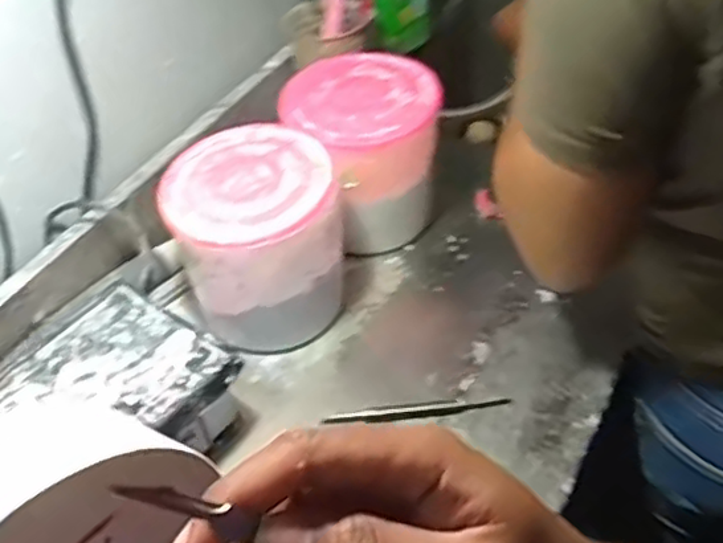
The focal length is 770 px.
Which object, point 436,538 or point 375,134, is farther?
point 375,134

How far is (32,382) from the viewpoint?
24.93 inches

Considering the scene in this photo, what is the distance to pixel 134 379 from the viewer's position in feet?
2.070

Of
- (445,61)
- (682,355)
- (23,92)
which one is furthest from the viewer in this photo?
(445,61)

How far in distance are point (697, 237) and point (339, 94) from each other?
37.3 cm

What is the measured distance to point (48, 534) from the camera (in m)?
0.419

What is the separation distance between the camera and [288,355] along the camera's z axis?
2.451 ft

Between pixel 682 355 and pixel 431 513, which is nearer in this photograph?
pixel 431 513

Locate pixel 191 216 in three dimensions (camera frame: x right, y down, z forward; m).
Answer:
(-0.148, -0.048, 0.667)

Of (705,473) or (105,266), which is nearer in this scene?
(705,473)

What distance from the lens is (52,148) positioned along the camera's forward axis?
2.375ft

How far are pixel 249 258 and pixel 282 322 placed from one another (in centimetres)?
17.8

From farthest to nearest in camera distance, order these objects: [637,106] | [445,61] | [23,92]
[445,61], [23,92], [637,106]

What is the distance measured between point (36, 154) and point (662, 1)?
1.840ft

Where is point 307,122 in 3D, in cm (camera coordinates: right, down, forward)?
(-5.3, -14.7, 75.5)

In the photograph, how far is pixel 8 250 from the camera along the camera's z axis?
0.712 meters

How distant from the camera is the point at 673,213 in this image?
567 mm

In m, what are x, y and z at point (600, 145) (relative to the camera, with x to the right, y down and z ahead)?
(0.144, -0.076, 0.460)

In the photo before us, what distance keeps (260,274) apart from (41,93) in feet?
0.875

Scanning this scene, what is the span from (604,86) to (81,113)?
0.506 meters

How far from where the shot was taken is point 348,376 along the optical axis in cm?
72.8

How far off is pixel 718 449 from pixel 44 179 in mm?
649

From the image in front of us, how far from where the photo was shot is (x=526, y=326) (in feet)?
2.468
